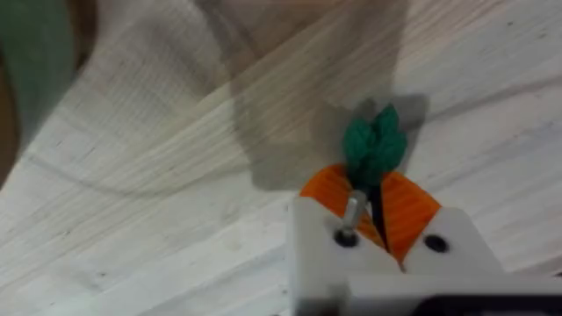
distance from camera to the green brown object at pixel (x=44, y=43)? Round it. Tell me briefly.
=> The depth of the green brown object at pixel (x=44, y=43) is 4 inches.
